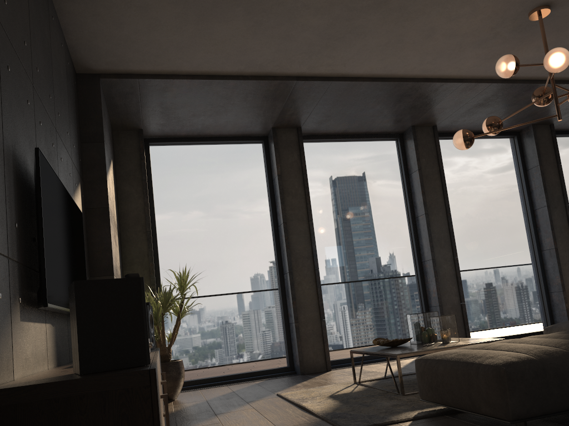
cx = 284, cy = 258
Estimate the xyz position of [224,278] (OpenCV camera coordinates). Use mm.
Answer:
(-727, 245, 5919)

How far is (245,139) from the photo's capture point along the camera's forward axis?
244 inches

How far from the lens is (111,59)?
425cm

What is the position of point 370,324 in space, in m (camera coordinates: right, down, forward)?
(1.10, 0.86, 6.28)

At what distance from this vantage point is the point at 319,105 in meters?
5.55

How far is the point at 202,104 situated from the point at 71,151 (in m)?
1.83

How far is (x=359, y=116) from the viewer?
5997 millimetres

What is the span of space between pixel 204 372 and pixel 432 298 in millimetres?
3036

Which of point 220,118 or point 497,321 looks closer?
point 220,118

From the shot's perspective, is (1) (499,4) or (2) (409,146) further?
(2) (409,146)

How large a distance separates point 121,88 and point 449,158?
4495mm

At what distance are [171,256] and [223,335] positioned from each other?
3.66ft

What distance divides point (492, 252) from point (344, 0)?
14.3ft

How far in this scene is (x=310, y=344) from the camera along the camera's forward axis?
19.0ft

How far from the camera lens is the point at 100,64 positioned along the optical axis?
430cm

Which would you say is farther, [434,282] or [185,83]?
[434,282]

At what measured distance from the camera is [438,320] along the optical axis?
4004 mm

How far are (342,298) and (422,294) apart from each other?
3.67 ft

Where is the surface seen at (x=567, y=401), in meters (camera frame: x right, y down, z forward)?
(1.34, 0.68, 2.32)

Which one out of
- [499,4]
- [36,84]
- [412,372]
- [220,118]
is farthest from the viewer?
[220,118]

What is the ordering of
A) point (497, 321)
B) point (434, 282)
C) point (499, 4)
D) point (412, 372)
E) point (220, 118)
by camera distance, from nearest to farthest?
point (499, 4), point (412, 372), point (220, 118), point (434, 282), point (497, 321)

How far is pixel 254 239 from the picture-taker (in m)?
6.08

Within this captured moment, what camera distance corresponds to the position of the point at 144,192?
555cm
